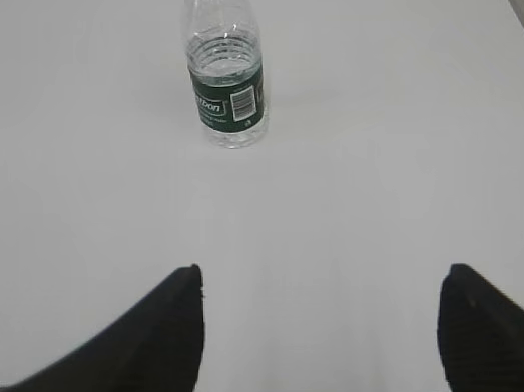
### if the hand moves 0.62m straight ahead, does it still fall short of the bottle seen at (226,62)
No.

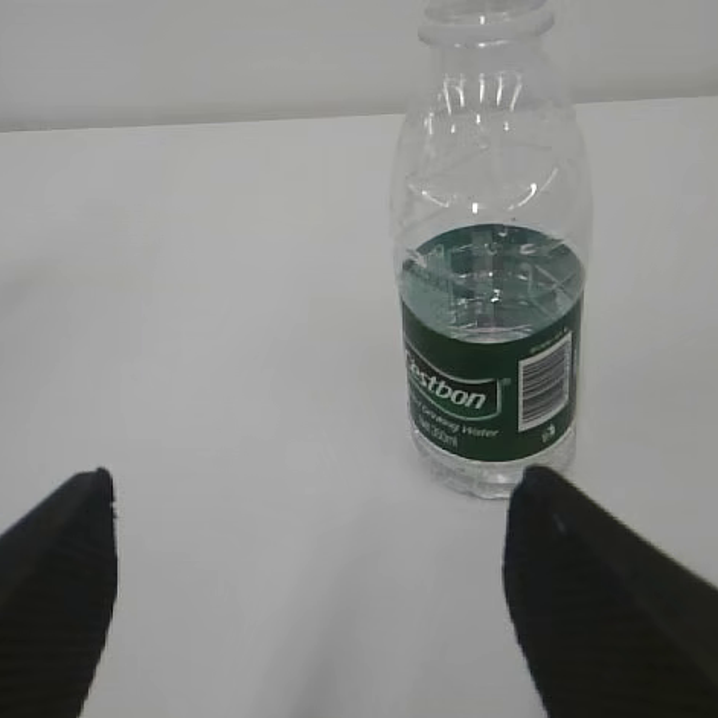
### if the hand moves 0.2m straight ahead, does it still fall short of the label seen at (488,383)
No.

